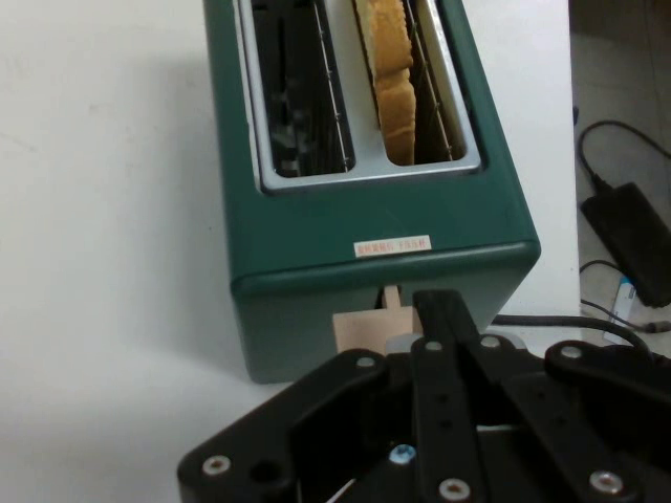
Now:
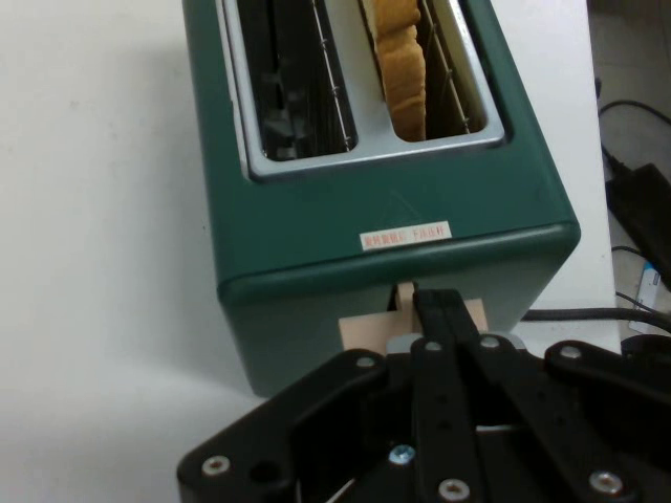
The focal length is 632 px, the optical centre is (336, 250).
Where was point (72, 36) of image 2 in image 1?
[93, 44]
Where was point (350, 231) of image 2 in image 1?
[346, 239]
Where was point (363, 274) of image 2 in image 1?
[355, 277]
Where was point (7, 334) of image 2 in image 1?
[27, 318]
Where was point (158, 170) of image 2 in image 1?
[170, 173]
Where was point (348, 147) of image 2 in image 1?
[347, 167]
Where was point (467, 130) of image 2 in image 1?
[450, 157]
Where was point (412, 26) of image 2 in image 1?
[406, 69]
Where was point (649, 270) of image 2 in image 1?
[625, 285]
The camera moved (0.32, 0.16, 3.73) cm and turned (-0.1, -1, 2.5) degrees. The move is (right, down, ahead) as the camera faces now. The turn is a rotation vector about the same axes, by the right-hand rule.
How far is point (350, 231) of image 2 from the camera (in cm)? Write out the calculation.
Match in image 1: (346, 239)
Lens distortion: small
Corrected for the turn = (346, 239) rotated by (0.1, 1, -2.5) degrees = (357, 237)
Shift in x = 357 - 350 = 7 px, too small to triangulate
Depth ~ 21.2 cm
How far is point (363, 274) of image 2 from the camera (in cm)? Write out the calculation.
Match in image 1: (355, 277)
Lens distortion: small
Corrected for the turn = (355, 277) rotated by (0.1, 1, -2.5) degrees = (367, 275)
Shift in x = 367 - 363 = 4 px, too small to triangulate
Depth ~ 21.0 cm
